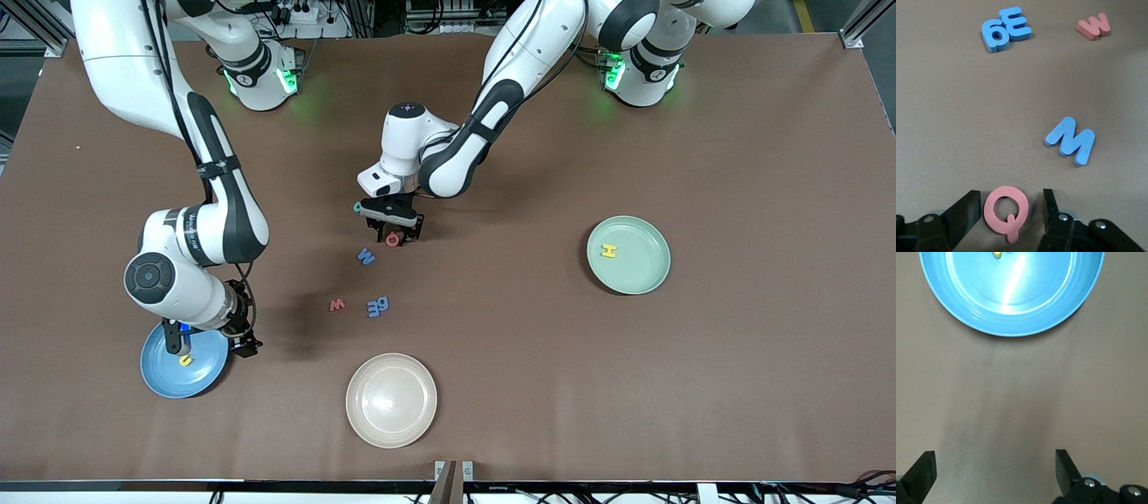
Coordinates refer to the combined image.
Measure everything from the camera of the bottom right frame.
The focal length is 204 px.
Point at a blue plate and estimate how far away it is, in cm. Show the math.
Location: (1009, 314)
Opposite edges: (934, 294), (1089, 294)
Size in the image = 1089 − 934 = 155 px
Physical size ≈ 16.6 cm
Distance from the camera = focal length × physical size / size in the image = 204 × 16.6 / 155 = 21.8 cm
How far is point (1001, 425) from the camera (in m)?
0.257
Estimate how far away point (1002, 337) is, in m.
0.247
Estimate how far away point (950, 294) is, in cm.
22.9
